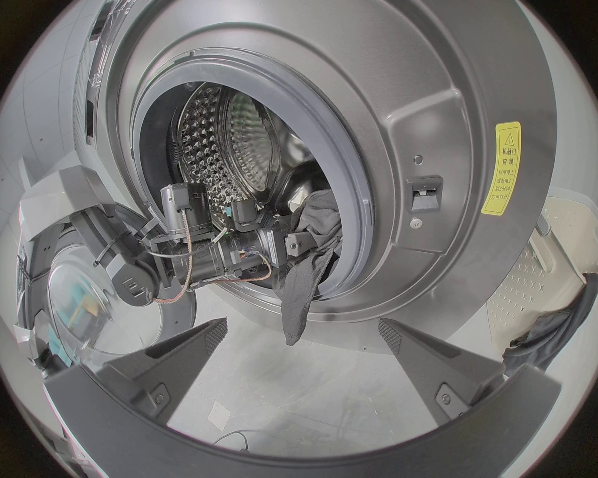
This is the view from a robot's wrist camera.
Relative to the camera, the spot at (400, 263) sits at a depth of 125 mm.
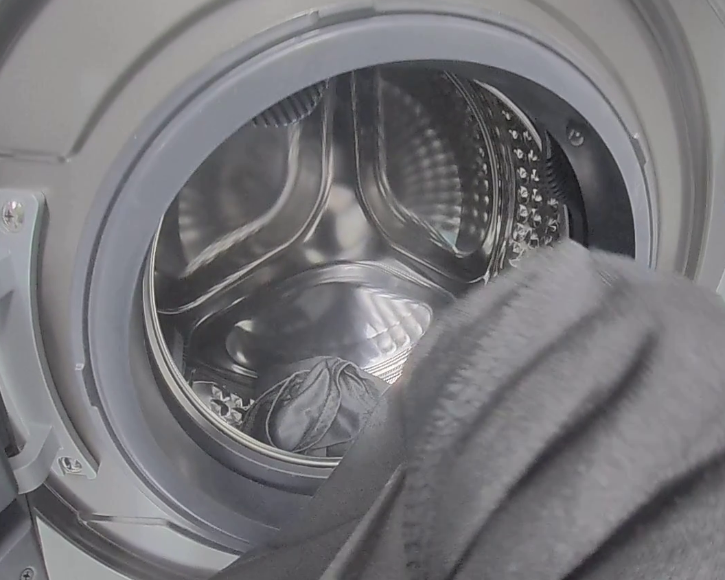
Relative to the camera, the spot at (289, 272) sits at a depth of 435 mm.
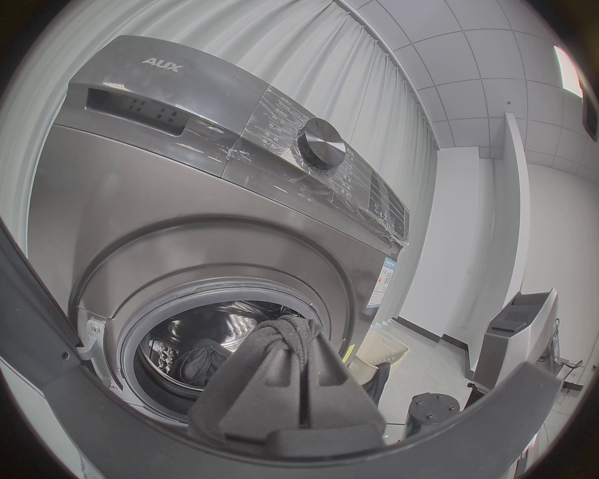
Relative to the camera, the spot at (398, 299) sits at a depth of 1857 mm.
